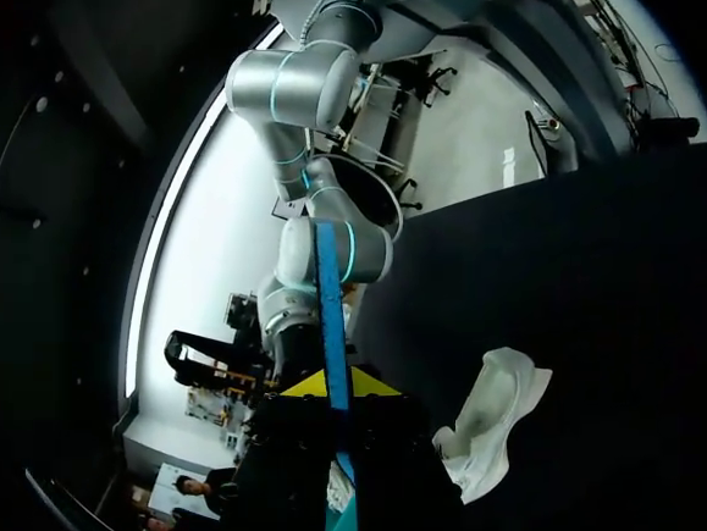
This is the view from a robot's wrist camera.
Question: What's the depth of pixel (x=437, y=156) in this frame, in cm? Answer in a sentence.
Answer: The distance between the lens and pixel (x=437, y=156) is 225 centimetres.

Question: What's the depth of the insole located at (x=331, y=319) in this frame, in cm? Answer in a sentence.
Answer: The distance between the lens and the insole located at (x=331, y=319) is 9 centimetres.

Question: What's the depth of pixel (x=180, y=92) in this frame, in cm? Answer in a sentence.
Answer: The distance between the lens and pixel (x=180, y=92) is 212 centimetres.

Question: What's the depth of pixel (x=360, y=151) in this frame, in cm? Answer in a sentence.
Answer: The distance between the lens and pixel (x=360, y=151) is 301 centimetres.

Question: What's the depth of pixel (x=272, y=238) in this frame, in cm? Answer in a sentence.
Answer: The distance between the lens and pixel (x=272, y=238) is 298 centimetres.

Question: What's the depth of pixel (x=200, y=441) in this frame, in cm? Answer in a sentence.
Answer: The distance between the lens and pixel (x=200, y=441) is 248 centimetres.

